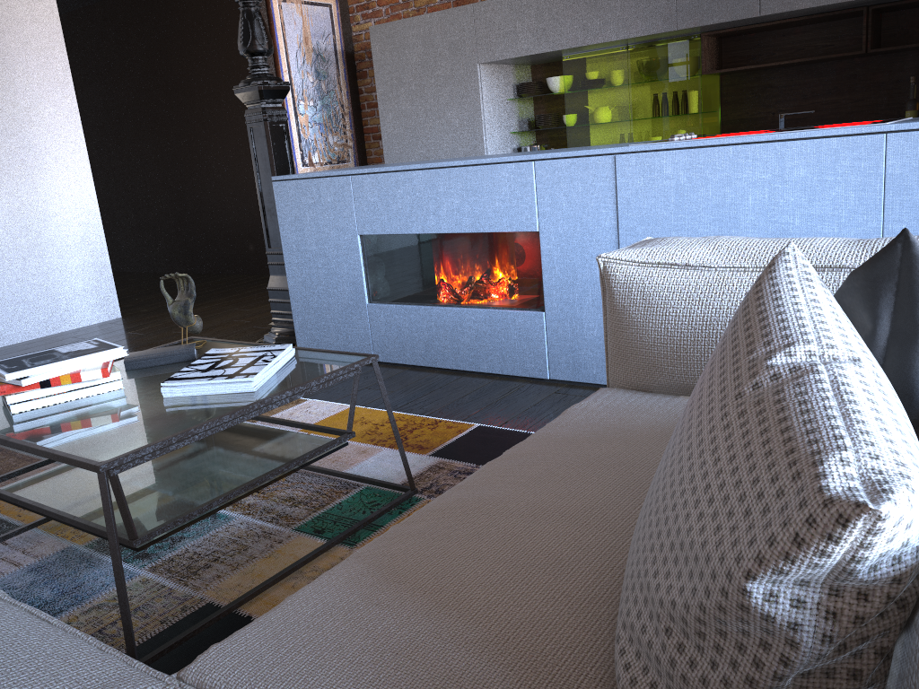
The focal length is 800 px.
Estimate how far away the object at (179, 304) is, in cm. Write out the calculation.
Edges: (172, 273), (195, 334)
Physical span: about 19.0 cm
Apparent span = sqrt((195 - 172)^2 + (334 - 273)^2) = 65 px
Distance = focal length * physical span / apparent span = 800 * 19.0 / 65 = 233.8 cm
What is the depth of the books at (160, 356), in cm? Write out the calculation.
Edges: (123, 361), (196, 350)
Physical span: about 20.0 cm
Apparent span = sqrt((196 - 123)^2 + (361 - 350)^2) = 74 px
Distance = focal length * physical span / apparent span = 800 * 20.0 / 74 = 216.2 cm
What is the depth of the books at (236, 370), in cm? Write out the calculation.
Edges: (161, 392), (294, 349)
Physical span: about 34.2 cm
Apparent span = sqrt((294 - 161)^2 + (392 - 349)^2) = 140 px
Distance = focal length * physical span / apparent span = 800 * 34.2 / 140 = 195.4 cm
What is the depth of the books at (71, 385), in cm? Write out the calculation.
Edges: (5, 397), (118, 372)
Physical span: about 28.4 cm
Apparent span = sqrt((118 - 5)^2 + (397 - 372)^2) = 116 px
Distance = focal length * physical span / apparent span = 800 * 28.4 / 116 = 195.9 cm
